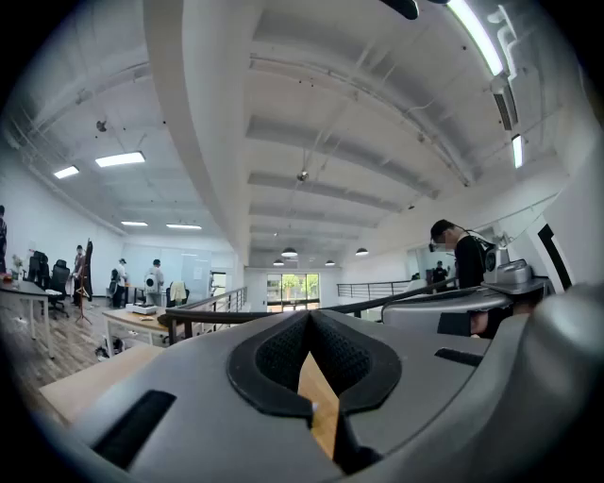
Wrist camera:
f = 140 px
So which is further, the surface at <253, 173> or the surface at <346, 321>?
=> The surface at <253, 173>
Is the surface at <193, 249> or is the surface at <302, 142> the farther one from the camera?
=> The surface at <193, 249>
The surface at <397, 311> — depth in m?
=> 0.1 meters
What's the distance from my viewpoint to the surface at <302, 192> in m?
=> 4.3 meters
